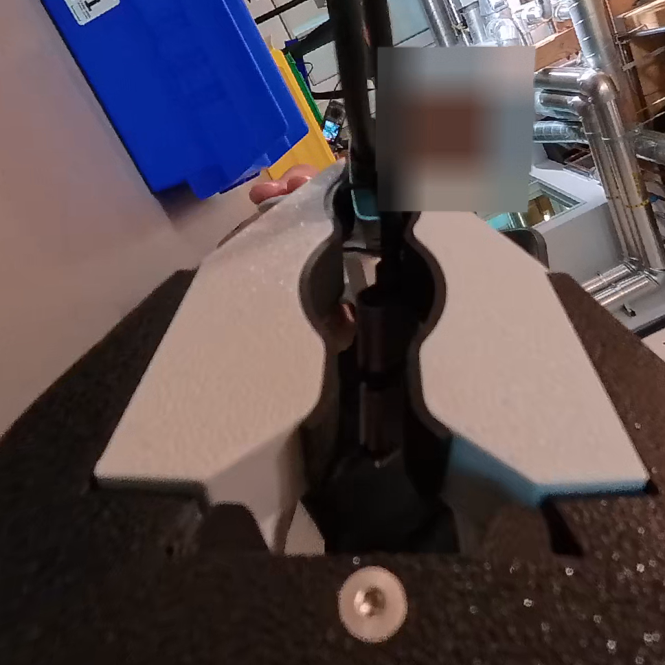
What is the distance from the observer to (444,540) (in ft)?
1.59

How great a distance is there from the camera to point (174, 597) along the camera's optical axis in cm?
5.7

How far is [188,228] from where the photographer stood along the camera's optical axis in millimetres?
411

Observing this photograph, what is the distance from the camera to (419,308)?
106 mm

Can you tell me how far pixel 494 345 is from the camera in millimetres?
82

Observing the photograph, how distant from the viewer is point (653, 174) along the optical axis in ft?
13.17

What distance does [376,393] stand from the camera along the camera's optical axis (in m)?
0.13

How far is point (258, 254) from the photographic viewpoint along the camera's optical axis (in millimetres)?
101

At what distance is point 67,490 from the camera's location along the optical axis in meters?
0.07

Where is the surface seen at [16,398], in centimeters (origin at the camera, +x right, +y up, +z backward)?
(-10.2, -1.8, -19.7)
